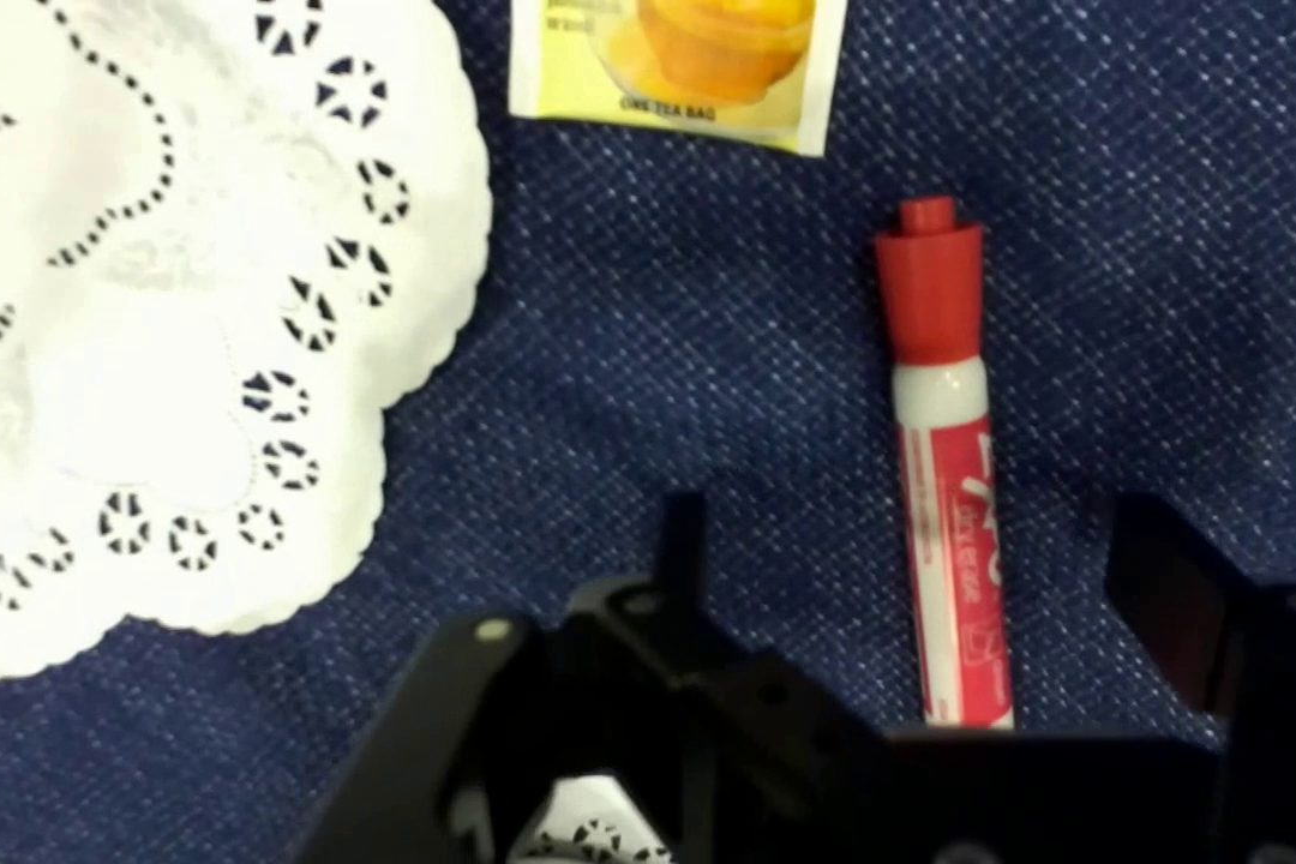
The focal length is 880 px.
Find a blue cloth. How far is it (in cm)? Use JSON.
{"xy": [1219, 157], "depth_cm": 15.2}
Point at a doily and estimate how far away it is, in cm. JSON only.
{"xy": [233, 199], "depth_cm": 16.3}
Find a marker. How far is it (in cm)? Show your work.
Pixel: (931, 250)
Opposite edges: (901, 467), (992, 461)
Span in pixels = √((992 − 901)² + (467 − 461)²) = 91 px
Real span ≈ 1.7 cm
Depth = focal length × real span / span in pixels = 880 × 1.7 / 91 = 16.4 cm
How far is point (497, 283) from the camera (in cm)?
16.7
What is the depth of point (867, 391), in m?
0.170
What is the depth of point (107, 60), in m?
0.155
